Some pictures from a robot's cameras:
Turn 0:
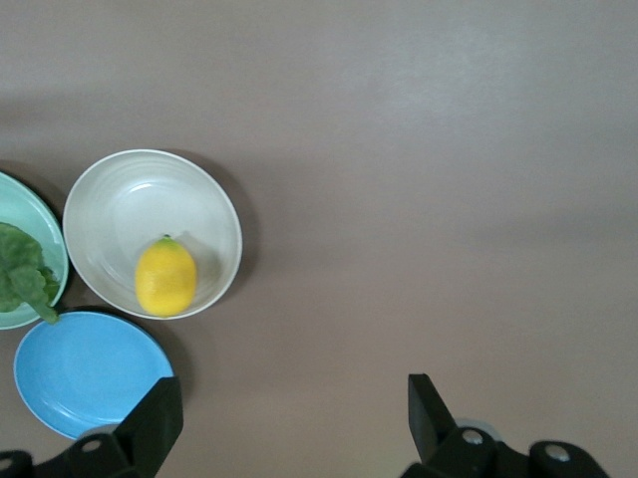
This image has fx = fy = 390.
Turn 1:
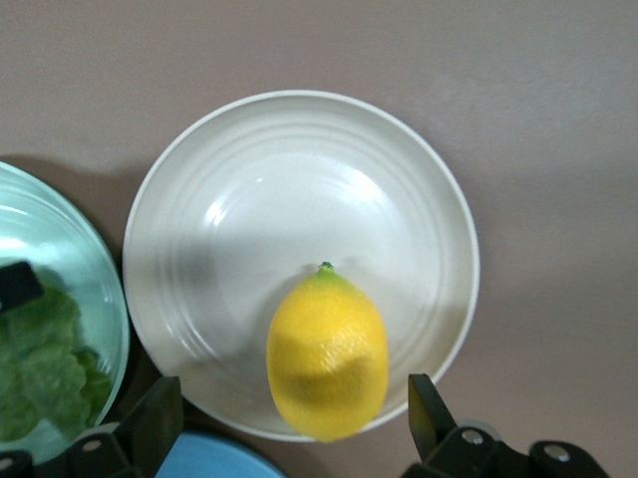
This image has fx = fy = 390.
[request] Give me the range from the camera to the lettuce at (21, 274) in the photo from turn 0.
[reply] 43.2 cm
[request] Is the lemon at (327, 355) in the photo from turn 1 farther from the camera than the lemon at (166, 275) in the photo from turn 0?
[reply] No
